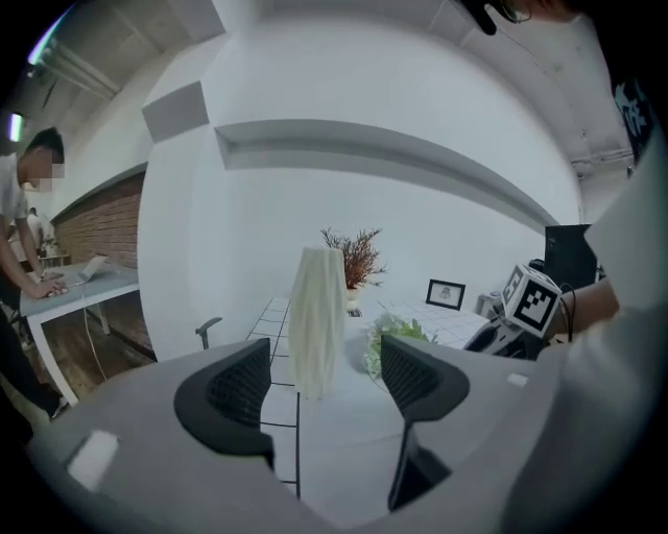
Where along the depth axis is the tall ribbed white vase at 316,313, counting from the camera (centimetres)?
Close to 15.9 cm.
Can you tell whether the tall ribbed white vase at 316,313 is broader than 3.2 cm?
Yes.
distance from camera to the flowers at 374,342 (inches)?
That's 10.2 in.
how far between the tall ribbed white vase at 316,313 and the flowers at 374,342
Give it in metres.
Around 0.163 m, point to point.
